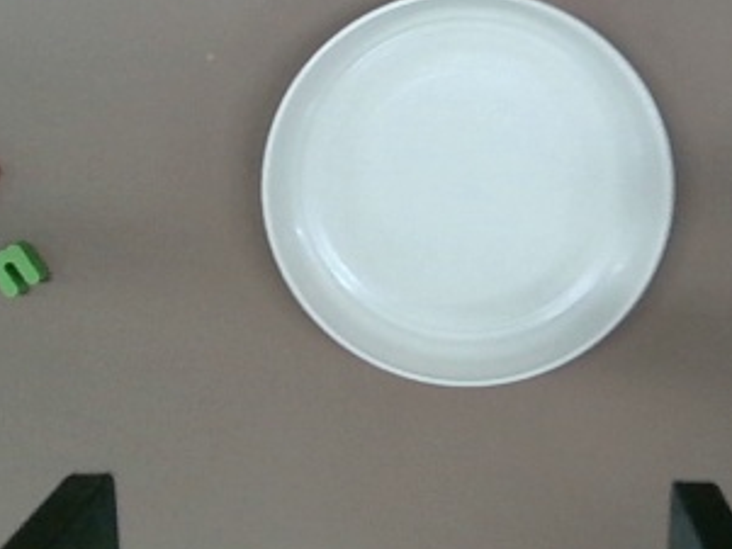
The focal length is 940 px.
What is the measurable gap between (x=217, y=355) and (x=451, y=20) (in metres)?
0.22

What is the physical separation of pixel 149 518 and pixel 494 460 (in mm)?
197

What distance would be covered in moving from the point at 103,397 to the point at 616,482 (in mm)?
282

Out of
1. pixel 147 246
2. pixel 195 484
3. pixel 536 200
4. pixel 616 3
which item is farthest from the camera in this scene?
pixel 195 484

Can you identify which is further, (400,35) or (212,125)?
(212,125)

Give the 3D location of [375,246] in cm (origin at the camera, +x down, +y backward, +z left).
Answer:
(-1.5, -48.3, -0.6)

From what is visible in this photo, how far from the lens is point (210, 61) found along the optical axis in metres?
0.47

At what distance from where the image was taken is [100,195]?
502mm

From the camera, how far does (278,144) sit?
453 millimetres

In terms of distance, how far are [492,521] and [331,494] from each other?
89 millimetres

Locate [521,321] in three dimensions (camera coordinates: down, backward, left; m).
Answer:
(0.024, -0.485, -0.080)

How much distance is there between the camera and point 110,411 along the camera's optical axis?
0.54m

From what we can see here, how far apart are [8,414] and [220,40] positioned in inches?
9.55

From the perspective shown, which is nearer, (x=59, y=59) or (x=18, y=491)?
(x=59, y=59)

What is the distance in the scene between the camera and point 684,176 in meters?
0.46

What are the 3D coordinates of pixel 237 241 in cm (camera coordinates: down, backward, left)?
(-1.8, -50.0, 6.6)

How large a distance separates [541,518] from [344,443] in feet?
0.38

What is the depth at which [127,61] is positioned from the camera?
0.48 m

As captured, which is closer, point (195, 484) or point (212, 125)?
point (212, 125)

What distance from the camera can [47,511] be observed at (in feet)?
0.47

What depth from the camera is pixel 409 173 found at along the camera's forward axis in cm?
46.9

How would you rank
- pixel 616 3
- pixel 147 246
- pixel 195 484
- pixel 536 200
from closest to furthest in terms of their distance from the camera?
1. pixel 616 3
2. pixel 536 200
3. pixel 147 246
4. pixel 195 484

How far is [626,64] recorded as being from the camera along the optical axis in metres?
0.42
